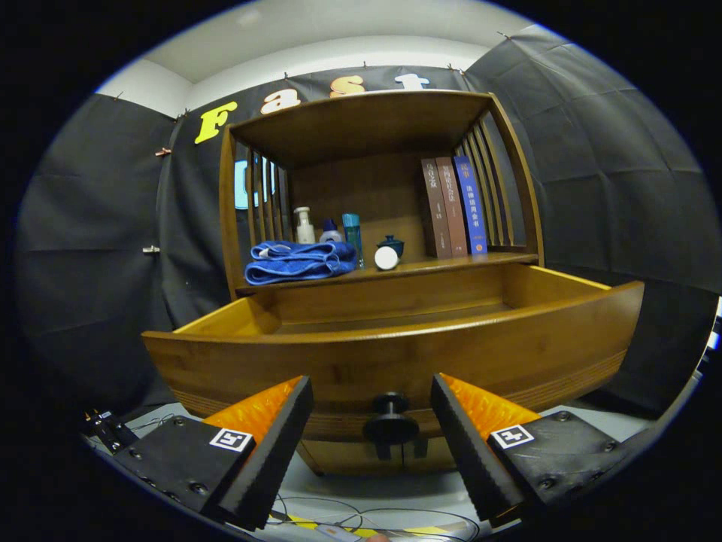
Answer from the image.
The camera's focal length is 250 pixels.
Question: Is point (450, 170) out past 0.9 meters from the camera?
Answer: No.

